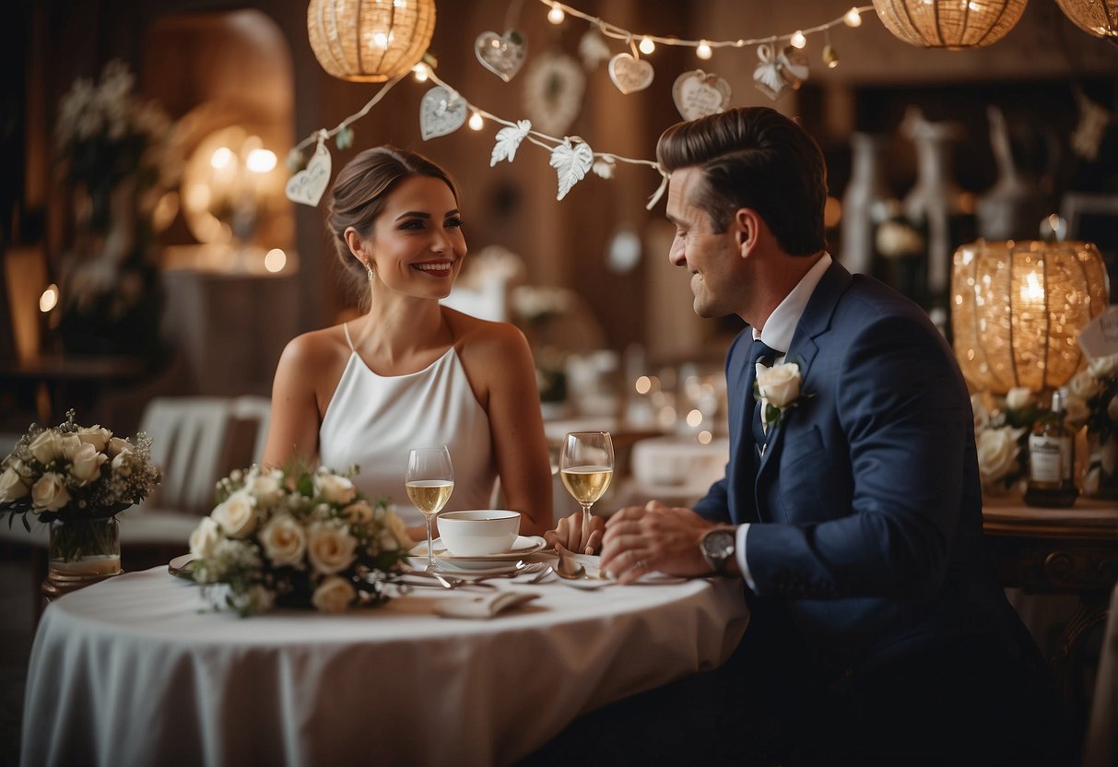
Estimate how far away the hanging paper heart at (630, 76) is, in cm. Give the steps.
Edge pixels: (608, 73), (654, 73)
Physical span ≈ 11.6 cm
Apparent span = 654 − 608 = 46 px
Focal length ≈ 1090 px
Distance from the camera = focal length × physical span / apparent span = 1090 × 11.6 / 46 = 274.9 cm
